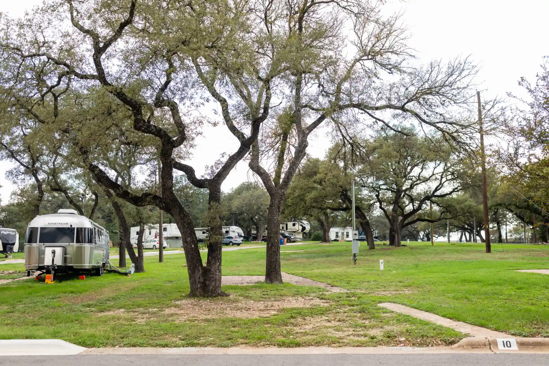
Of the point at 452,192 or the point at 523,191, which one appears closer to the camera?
the point at 523,191

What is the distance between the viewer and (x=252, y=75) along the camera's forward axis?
14.5m

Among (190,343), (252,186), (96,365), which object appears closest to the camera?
(96,365)

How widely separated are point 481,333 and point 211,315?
5.60 metres

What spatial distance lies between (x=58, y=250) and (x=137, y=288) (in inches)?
189

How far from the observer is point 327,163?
3728 cm

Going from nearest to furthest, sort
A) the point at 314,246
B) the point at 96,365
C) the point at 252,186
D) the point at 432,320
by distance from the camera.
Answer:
the point at 96,365, the point at 432,320, the point at 252,186, the point at 314,246

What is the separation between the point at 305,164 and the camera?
37.0 meters

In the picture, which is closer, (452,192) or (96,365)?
(96,365)

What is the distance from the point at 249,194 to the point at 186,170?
55.1 metres

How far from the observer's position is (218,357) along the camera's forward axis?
7.00 meters

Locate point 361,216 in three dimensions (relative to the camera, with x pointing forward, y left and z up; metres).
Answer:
(39.78, -7.22, -2.75)

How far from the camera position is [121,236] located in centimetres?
2544

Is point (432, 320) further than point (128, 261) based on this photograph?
No

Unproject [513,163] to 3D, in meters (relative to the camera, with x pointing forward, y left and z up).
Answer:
(10.15, -5.07, 0.42)

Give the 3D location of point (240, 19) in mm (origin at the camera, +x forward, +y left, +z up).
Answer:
(13516, 950, 4638)

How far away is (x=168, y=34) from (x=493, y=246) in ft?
137

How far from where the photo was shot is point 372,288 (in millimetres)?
15812

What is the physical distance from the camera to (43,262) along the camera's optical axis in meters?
19.1

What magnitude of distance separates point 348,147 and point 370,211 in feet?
64.1

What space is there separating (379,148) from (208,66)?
23.9 meters

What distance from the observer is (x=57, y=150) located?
17766 millimetres

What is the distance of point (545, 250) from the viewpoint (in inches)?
1444
